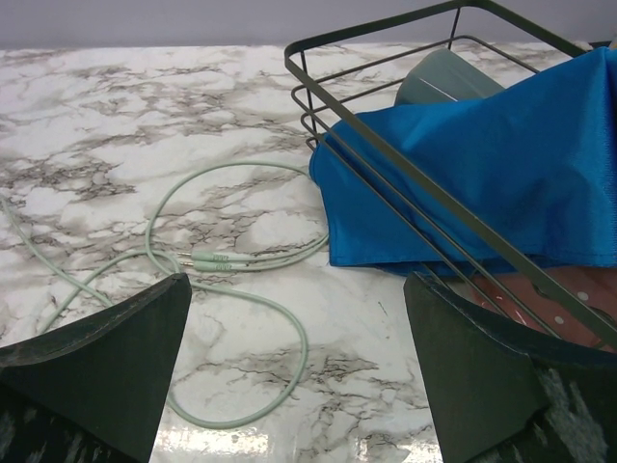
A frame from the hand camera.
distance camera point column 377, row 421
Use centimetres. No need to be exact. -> It's roughly 26 centimetres from the lens.
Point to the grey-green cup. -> column 443, row 77
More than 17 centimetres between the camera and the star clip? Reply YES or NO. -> I can't spot any star clip.
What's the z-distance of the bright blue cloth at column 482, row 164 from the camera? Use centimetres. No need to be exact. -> 22 centimetres or so.
